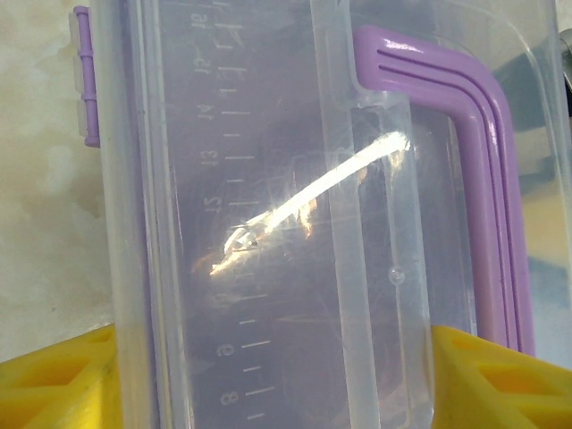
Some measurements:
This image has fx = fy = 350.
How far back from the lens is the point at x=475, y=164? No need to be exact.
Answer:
Roughly 0.12 m.
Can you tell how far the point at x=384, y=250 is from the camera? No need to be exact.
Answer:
Roughly 0.12 m.
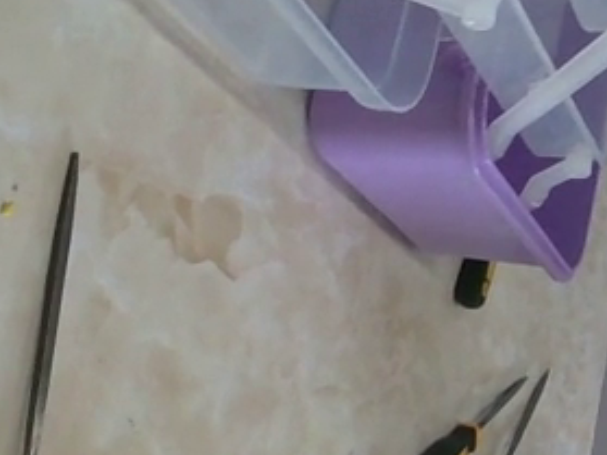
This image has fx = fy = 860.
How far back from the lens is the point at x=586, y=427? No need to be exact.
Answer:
Roughly 0.75 m.
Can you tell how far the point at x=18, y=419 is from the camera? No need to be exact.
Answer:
Roughly 0.23 m.
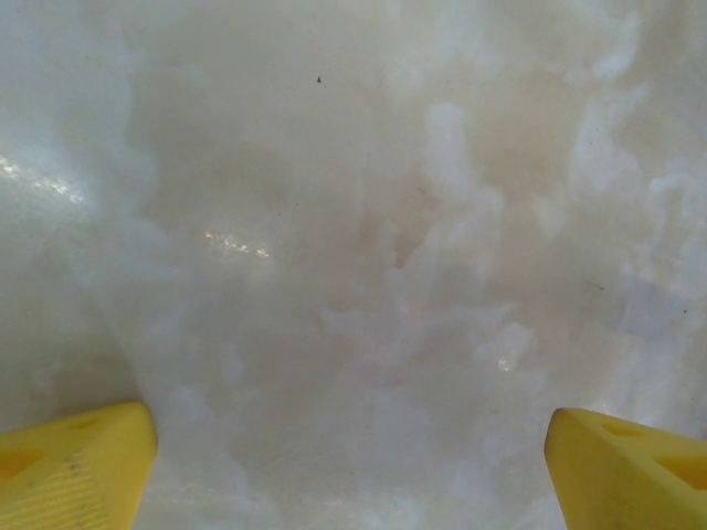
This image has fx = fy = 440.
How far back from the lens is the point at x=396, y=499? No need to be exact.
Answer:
Roughly 0.13 m.
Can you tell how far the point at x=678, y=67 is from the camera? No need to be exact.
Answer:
Roughly 0.13 m.
